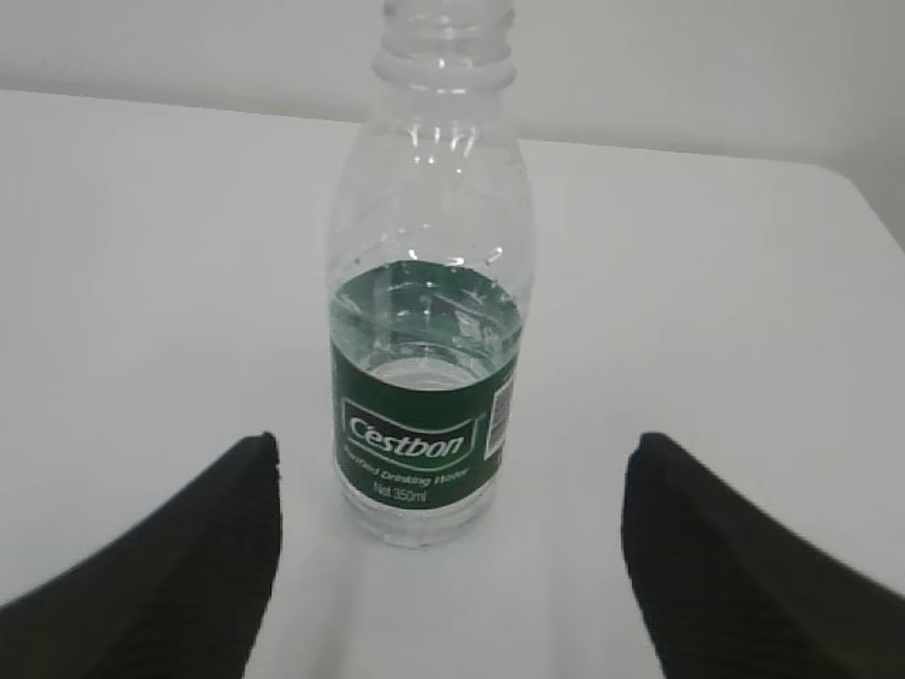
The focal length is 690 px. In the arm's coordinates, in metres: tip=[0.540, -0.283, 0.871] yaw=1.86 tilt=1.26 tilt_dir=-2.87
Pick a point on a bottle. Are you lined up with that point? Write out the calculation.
Bottle: at (431, 227)
Where the gripper would land if lowered straight down: below the picture
Offset right in the picture ≈ -0.003 m
Offset up in the picture ≈ 0.071 m
Picture right, in the arm's axes = (cos(yaw), sin(yaw)) = (cos(1.86), sin(1.86)) = (-0.285, 0.958)
Picture up, in the arm's axes = (-sin(yaw), cos(yaw)) = (-0.958, -0.285)
Move = offset right * picture right + offset up * picture up = -0.003 * (-0.285, 0.958) + 0.071 * (-0.958, -0.285) = (-0.067, -0.023) m
Target = tip + move = (0.540, -0.283) + (-0.067, -0.023) = (0.473, -0.306) m
Distance to move = sqrt((-0.067)^2 + (-0.023)^2) = 0.071 m
Lined up (within 0.02 m)? 0.071 >= 0.02, so no
